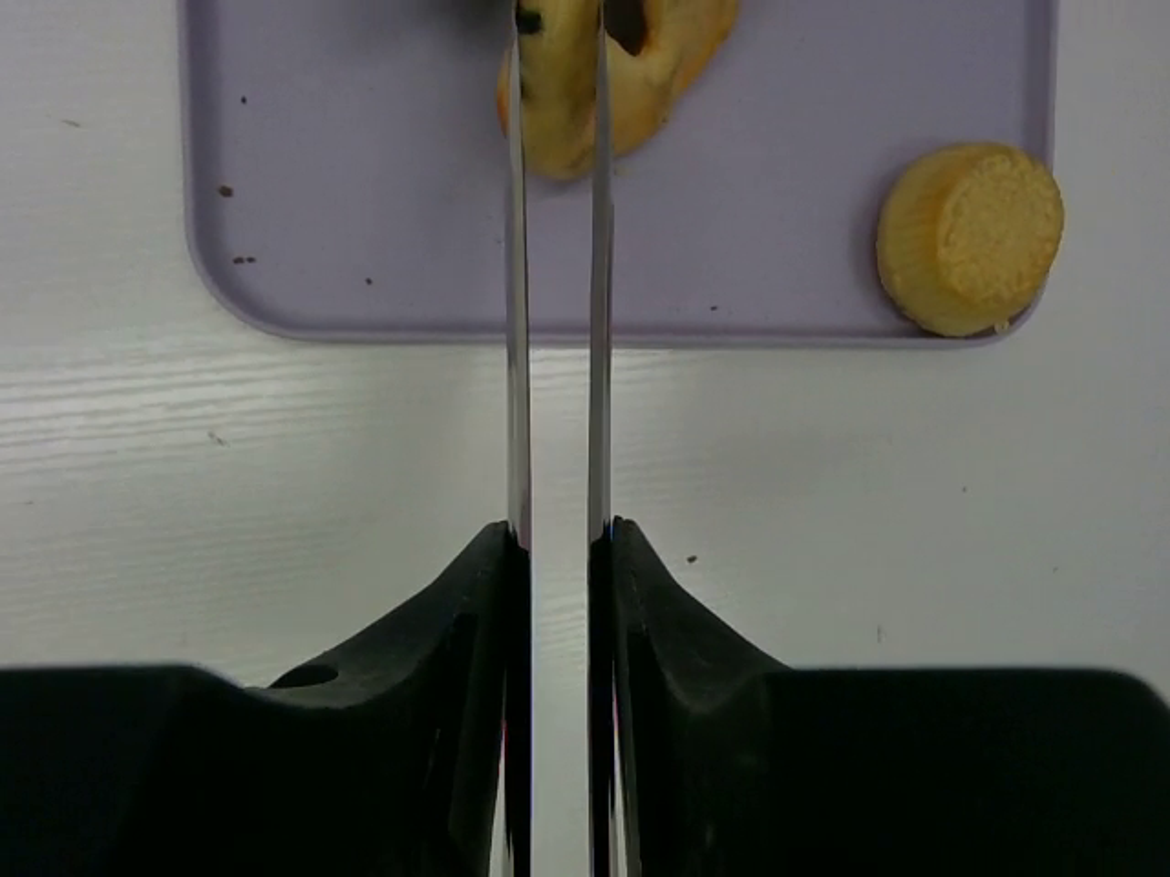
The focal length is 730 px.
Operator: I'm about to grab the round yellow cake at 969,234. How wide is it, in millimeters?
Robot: 62
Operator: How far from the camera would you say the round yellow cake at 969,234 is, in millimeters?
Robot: 246
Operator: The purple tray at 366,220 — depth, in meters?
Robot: 0.237
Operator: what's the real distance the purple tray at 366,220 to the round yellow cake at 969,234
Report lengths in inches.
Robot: 8.0
